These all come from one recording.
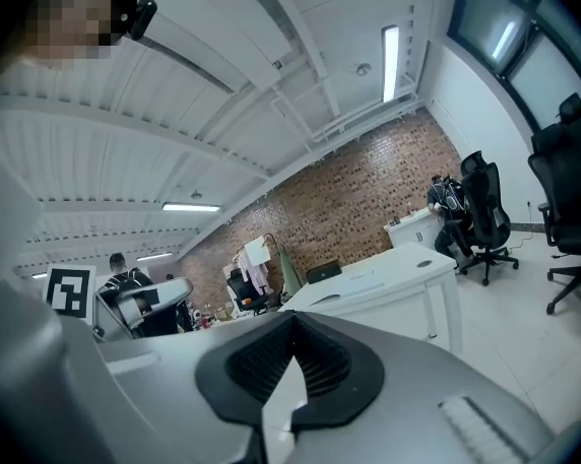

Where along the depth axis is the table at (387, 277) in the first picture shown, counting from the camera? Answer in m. 0.54m
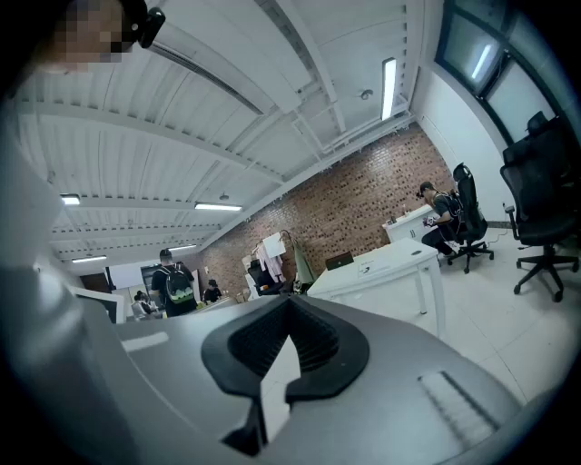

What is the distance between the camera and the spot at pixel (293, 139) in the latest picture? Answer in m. 2.29m
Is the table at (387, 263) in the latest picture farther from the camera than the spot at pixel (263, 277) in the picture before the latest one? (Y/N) N
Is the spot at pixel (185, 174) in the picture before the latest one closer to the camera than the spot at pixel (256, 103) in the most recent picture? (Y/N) N
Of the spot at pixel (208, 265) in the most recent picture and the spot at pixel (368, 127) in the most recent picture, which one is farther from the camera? the spot at pixel (208, 265) in the most recent picture
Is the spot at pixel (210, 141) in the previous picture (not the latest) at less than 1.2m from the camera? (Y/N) N
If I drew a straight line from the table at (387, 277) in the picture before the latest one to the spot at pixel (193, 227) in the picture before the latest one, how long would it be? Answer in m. 5.26m
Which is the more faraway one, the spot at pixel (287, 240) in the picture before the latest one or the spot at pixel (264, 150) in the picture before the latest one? the spot at pixel (287, 240) in the picture before the latest one
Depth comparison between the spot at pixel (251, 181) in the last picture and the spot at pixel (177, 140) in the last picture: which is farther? the spot at pixel (251, 181) in the last picture
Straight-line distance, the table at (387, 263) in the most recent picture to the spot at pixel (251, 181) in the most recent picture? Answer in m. 3.13m
